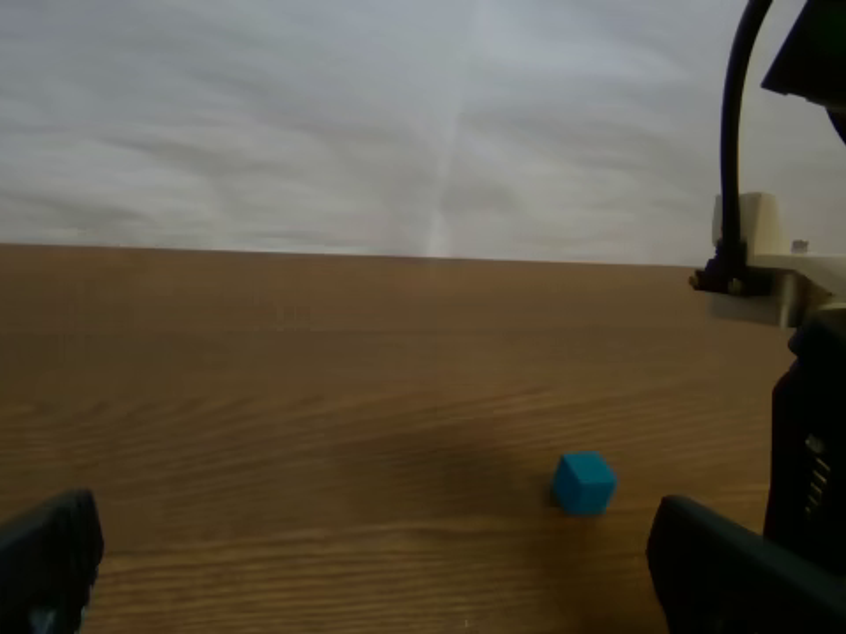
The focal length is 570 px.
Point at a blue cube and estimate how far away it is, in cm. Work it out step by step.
Location: (586, 476)
Endpoints: (585, 451), (585, 515)
Size in pixels = 515 - 451 = 64 px
Physical size ≈ 3.9 cm
Distance from the camera = focal length · physical size / size in pixels = 570 · 3.9 / 64 = 34.7 cm
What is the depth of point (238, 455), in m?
0.36
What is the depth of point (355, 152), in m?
0.60
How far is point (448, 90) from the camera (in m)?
0.59
